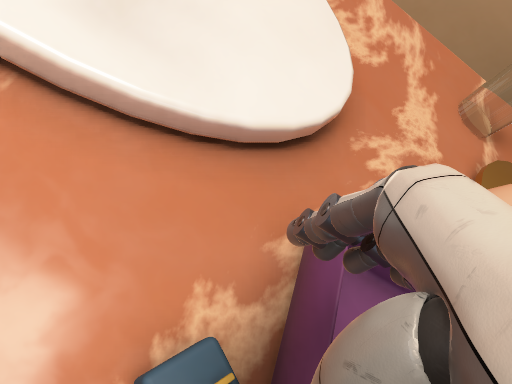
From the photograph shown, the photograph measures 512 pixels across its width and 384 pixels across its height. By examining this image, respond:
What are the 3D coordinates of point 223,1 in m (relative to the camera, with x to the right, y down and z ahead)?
(-0.029, -0.169, 0.395)

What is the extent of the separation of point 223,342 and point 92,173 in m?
0.139

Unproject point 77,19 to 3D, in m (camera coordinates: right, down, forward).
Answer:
(-0.121, -0.117, 0.302)

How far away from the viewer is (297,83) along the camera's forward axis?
0.394 metres

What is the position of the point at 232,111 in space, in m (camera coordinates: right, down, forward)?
(-0.018, -0.061, 0.337)

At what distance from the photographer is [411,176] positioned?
12.7 cm

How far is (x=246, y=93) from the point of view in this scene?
0.354 meters

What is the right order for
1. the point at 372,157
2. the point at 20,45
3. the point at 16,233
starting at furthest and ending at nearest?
the point at 372,157 → the point at 20,45 → the point at 16,233

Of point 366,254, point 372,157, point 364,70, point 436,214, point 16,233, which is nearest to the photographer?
point 436,214

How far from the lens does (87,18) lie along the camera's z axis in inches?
12.09

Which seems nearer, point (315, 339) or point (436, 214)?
point (436, 214)

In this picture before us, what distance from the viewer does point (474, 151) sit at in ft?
1.887

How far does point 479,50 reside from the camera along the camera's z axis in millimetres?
1350

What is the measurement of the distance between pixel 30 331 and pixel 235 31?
279 millimetres

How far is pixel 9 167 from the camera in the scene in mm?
267

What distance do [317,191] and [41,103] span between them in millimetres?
227

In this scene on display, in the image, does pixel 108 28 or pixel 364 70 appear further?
pixel 364 70

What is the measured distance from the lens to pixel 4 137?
27.4cm

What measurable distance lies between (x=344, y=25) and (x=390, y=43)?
81 mm

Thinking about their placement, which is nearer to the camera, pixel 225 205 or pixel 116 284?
pixel 116 284

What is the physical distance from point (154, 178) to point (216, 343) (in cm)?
12.3

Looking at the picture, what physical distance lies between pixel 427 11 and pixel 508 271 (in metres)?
1.429

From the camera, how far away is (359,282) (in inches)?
14.32
